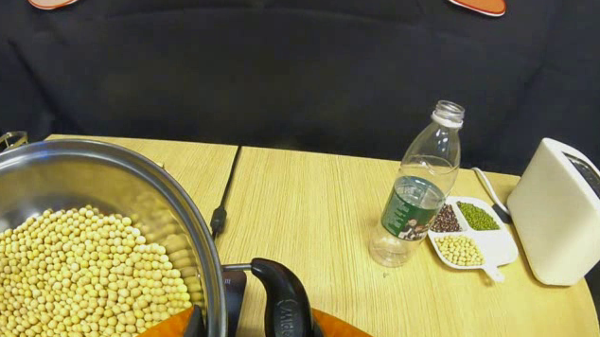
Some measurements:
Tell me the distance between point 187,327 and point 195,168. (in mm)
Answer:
488
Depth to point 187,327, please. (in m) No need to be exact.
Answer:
0.11
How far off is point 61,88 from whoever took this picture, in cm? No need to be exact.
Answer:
61
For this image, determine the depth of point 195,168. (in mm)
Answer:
565
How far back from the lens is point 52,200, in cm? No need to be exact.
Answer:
20
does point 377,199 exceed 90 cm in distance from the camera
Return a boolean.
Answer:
false
